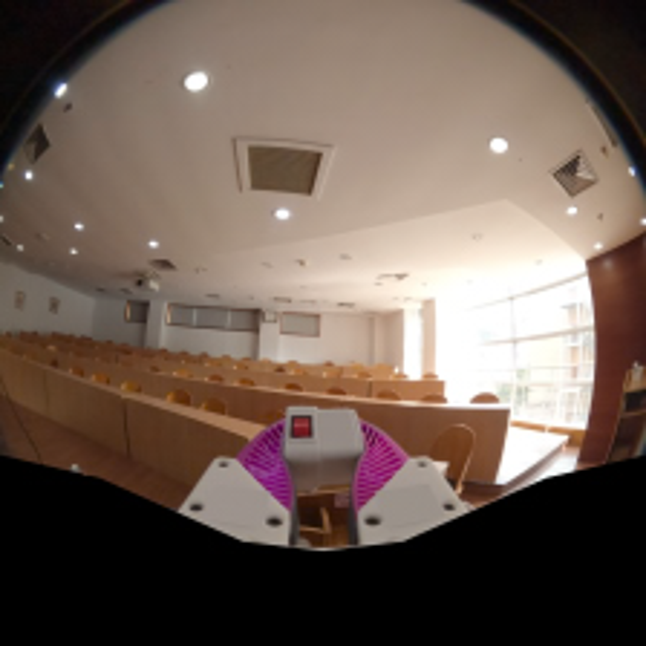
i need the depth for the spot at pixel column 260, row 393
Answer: It's about 288.6 centimetres away.
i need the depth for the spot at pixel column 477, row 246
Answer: It's about 219.8 centimetres away.
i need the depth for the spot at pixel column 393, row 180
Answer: It's about 137.1 centimetres away.
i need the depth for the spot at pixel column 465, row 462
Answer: It's about 149.0 centimetres away.
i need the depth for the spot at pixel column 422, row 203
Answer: It's about 159.1 centimetres away.
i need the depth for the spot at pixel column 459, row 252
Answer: It's about 242.1 centimetres away.
